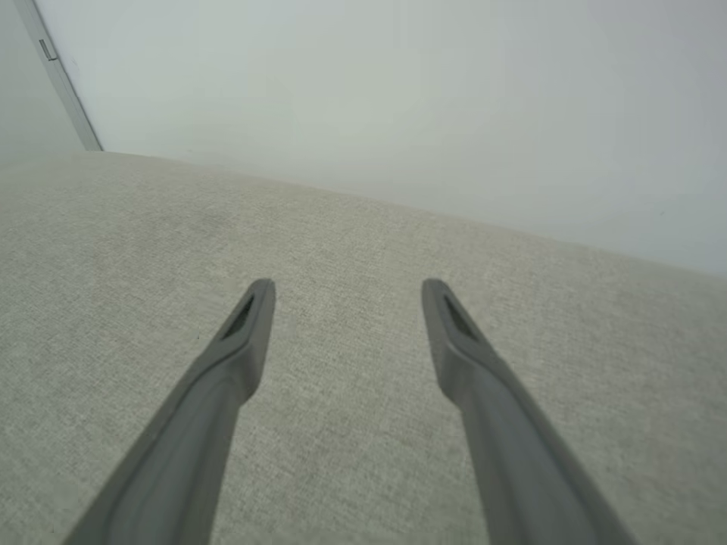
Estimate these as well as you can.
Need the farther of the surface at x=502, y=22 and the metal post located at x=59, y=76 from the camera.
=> The metal post located at x=59, y=76.
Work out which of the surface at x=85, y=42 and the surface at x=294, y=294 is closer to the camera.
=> The surface at x=294, y=294.
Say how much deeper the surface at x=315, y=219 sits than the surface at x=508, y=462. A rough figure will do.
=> 25 cm.
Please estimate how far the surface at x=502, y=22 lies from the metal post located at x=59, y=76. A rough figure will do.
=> 77 cm.
